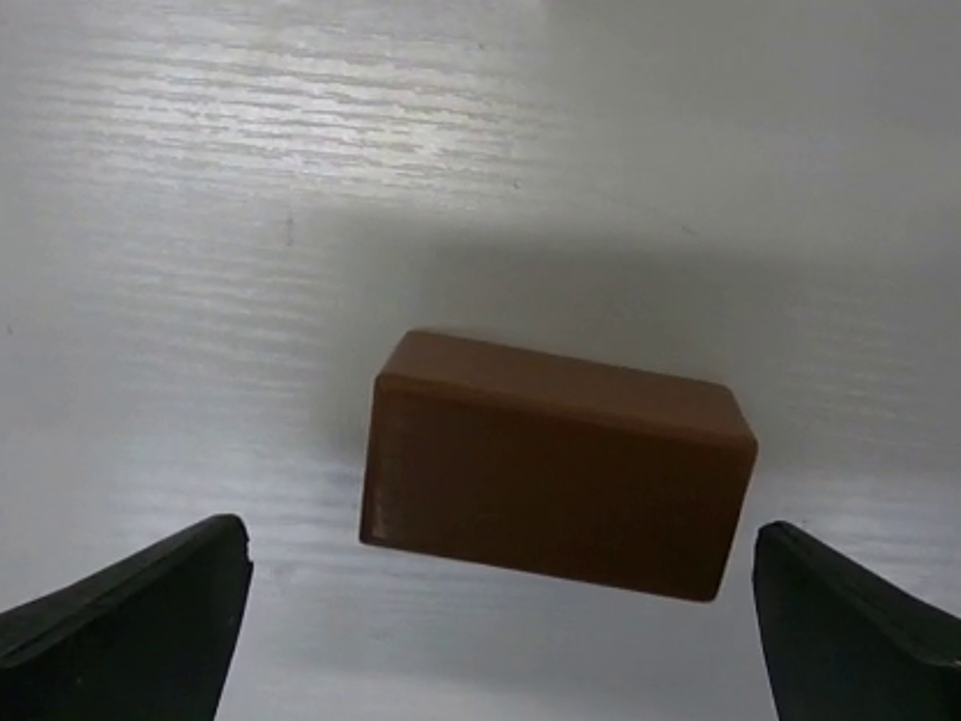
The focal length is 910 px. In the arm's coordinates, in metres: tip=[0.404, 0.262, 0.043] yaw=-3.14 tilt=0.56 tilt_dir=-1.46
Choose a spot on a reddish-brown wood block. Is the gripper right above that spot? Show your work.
Reddish-brown wood block: pixel (515, 459)
Where the gripper would land: (496, 540)
Gap right in the picture ~ 0.003 m
Gap up in the picture ~ 0.016 m
Picture right, in the arm's axes = (cos(yaw), sin(yaw)) = (cos(-3.14), sin(-3.14)) = (-1.000, -0.002)
Picture up, in the arm's axes = (-sin(yaw), cos(yaw)) = (0.002, -1.000)
Move = gap right * picture right + gap up * picture up = 0.003 * (-1.000, -0.002) + 0.016 * (0.002, -1.000) = (-0.003, -0.016) m
New position = tip + move = (0.404, 0.262) + (-0.003, -0.016) = (0.401, 0.246) m
Distance to move = sqrt((-0.003)**2 + (-0.016)**2) = 0.016 m
Lined up (within 0.02 m)? 0.016 < 0.02, so yes
